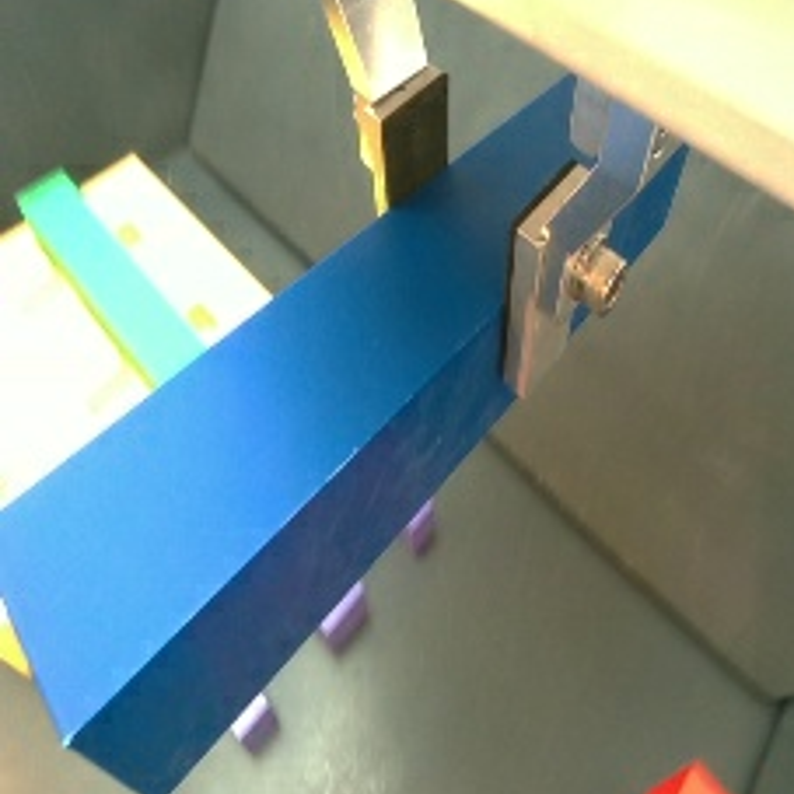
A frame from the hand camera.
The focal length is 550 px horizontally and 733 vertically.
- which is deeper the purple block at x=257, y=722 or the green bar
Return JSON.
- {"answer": "green bar"}
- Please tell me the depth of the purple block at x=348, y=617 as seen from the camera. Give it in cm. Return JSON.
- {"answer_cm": 33.8}
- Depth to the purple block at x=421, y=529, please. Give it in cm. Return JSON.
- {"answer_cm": 37.1}
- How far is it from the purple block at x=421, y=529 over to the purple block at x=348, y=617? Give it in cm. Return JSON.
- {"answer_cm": 6.6}
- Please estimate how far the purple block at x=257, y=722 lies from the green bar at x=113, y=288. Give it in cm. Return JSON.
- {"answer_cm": 24.0}
